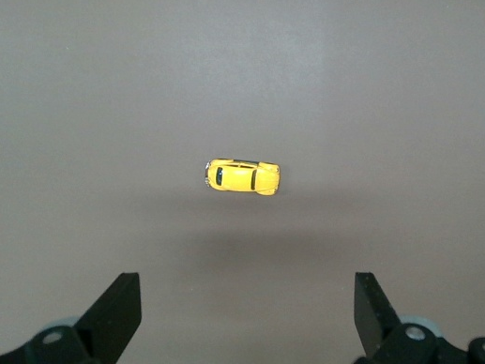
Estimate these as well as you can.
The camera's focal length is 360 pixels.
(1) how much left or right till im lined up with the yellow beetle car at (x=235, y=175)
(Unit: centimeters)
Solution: left 4.1cm
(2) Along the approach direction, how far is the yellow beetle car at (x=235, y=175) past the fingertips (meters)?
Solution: 0.355m
